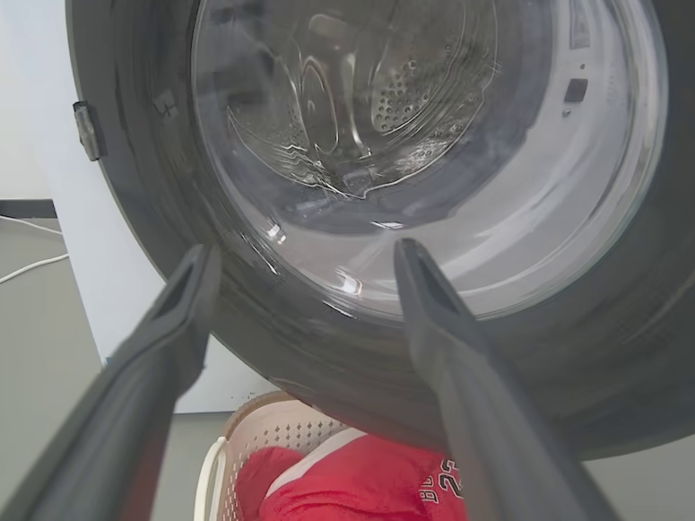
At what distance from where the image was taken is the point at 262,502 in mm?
492

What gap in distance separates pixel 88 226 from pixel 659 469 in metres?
0.808

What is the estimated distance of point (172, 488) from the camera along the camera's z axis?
1.838ft

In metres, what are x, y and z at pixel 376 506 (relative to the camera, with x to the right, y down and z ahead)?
(0.027, 0.246, 0.460)

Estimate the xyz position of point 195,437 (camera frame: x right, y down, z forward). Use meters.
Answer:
(-0.213, 0.244, 0.619)

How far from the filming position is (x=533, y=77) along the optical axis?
40.8 centimetres

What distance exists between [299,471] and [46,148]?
1.360 feet

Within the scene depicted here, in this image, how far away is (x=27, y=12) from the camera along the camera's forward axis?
0.308m

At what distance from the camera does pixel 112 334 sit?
0.515 meters

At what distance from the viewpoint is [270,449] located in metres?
0.538

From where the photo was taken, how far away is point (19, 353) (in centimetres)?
71.5

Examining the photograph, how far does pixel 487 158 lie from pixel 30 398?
0.727 m

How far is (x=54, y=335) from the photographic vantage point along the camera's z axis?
75.1cm

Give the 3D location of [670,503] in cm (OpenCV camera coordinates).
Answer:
(42.9, 32.4, 61.3)

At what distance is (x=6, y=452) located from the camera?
0.582 meters
